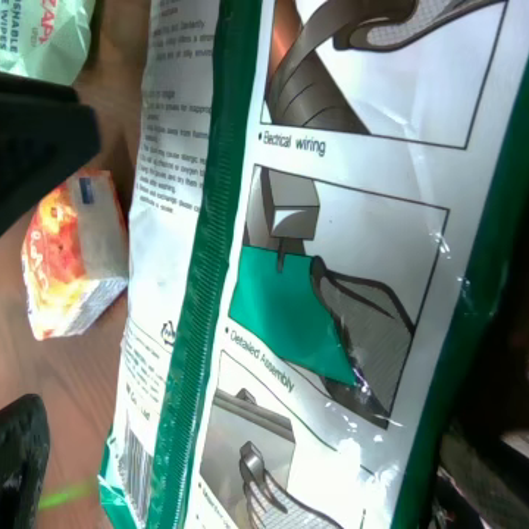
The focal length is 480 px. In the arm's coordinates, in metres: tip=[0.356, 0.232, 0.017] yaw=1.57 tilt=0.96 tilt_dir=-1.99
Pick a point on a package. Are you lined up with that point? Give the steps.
Package: at (353, 169)
Where the gripper would land if lowered straight down: (299, 412)
Gap right in the picture ≈ 0.013 m
Gap up in the picture ≈ 0.053 m
Picture right, in the arm's axes = (cos(yaw), sin(yaw)) = (cos(1.57), sin(1.57)) = (0.001, 1.000)
Picture up, in the arm's axes = (-sin(yaw), cos(yaw)) = (-1.000, 0.001)
Move = gap right · picture right + gap up · picture up = 0.013 · (0.001, 1.000) + 0.053 · (-1.000, 0.001) = (-0.053, 0.013) m
Goal = tip + move = (0.356, 0.232) + (-0.053, 0.013) = (0.303, 0.245) m
Length of the move = √((-0.053)² + 0.013²) = 0.055 m
Lined up (within 0.02 m)? 0.055 ≥ 0.02, so no
